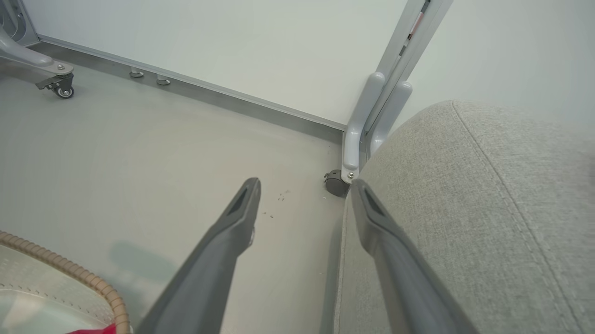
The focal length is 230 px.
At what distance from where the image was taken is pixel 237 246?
8.3cm

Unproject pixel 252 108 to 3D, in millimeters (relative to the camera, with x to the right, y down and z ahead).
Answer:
(-135, -181, 708)

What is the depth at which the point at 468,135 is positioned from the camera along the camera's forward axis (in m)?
0.201

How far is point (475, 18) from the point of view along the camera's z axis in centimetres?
41.6

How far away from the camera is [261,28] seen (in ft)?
1.647

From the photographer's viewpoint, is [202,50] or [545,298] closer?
[545,298]

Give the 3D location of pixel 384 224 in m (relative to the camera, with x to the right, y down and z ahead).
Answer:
(0.032, 0.021, 0.082)

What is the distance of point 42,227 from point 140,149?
215 mm

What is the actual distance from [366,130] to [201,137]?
0.426 m

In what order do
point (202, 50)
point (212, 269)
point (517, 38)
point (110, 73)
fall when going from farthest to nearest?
point (110, 73) → point (202, 50) → point (517, 38) → point (212, 269)

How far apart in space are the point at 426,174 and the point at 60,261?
1.142 feet

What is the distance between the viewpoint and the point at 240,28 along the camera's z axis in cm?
51.0

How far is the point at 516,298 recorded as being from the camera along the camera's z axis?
0.355 ft

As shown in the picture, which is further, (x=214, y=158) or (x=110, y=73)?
(x=110, y=73)

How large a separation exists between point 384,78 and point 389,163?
33.2 centimetres

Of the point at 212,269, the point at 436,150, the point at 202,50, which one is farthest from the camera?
the point at 202,50

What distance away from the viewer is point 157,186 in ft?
1.479

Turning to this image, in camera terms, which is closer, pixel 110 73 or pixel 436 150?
pixel 436 150

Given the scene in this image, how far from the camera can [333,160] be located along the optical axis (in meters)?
0.624

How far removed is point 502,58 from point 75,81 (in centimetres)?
105.8

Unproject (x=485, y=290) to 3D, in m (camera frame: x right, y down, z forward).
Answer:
(0.103, 0.067, 0.120)

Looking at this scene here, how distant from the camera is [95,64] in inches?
26.99

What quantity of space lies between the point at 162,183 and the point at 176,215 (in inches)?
3.32
